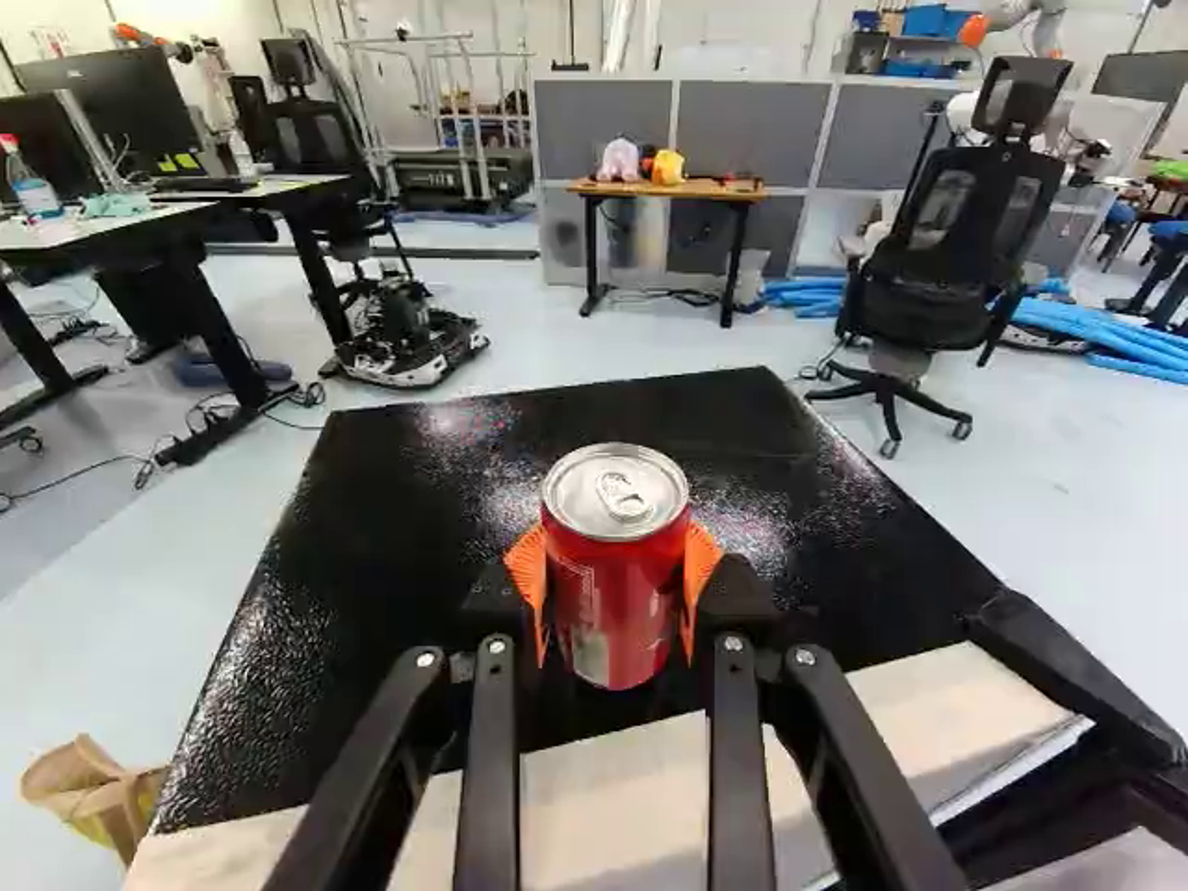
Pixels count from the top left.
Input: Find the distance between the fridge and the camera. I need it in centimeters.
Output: 24.0 cm
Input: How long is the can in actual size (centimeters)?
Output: 11.0 cm
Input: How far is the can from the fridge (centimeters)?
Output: 16.3 cm
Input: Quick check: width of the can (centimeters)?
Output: 4.9 cm
